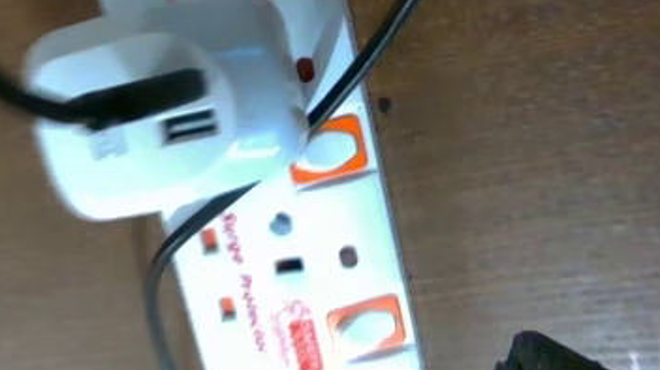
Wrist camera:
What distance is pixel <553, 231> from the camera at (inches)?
7.8 inches
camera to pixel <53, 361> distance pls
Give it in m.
0.233 meters
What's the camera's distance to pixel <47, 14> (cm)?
19.3 centimeters
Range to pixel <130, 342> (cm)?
22.7 centimeters
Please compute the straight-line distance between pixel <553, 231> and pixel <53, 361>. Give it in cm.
18.7 centimeters
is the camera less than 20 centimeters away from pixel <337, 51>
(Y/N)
Y
